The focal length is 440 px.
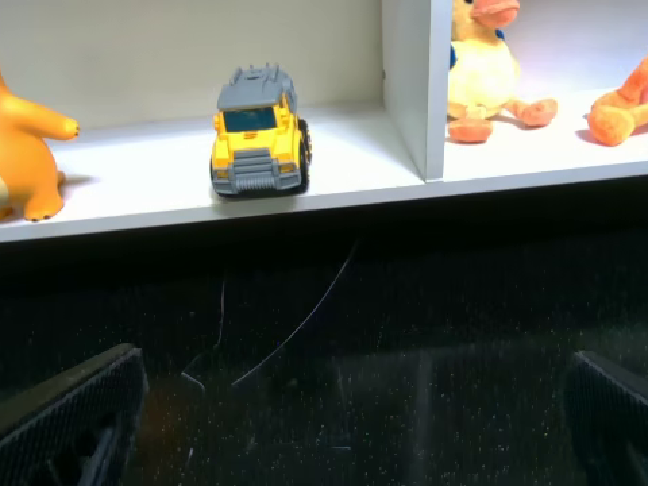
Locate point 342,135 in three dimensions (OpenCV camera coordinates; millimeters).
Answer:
(16, -92, 376)

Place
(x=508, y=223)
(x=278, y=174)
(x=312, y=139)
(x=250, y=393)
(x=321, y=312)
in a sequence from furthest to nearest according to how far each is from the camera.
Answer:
(x=508, y=223) > (x=312, y=139) > (x=321, y=312) > (x=250, y=393) > (x=278, y=174)

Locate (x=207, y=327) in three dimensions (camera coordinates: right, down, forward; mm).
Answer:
(-90, 65, 337)

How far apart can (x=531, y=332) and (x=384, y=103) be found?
0.810ft

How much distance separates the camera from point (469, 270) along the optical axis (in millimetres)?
365

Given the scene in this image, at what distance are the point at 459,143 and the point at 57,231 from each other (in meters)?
0.30

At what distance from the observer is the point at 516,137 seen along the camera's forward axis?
331 mm

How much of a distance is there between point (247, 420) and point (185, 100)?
1.060 feet

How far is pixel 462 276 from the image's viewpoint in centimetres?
35.9

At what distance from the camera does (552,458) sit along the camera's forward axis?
0.23m

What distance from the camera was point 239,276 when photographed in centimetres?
38.6

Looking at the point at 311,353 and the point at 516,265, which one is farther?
the point at 516,265

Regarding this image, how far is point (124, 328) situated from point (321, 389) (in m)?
0.17

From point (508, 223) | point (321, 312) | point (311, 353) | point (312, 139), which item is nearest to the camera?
point (311, 353)

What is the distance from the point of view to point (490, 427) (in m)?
0.25

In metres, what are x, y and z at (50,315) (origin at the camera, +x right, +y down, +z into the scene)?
(-0.229, 0.060, 0.365)

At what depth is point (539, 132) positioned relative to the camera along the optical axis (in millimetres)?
334

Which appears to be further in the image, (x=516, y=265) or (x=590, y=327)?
(x=516, y=265)

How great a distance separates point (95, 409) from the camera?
0.08 m

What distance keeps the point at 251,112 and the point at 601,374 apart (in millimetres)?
216

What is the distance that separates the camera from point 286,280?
377 millimetres

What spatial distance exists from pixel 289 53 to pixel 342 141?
0.12 m

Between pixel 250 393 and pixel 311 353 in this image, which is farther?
pixel 311 353
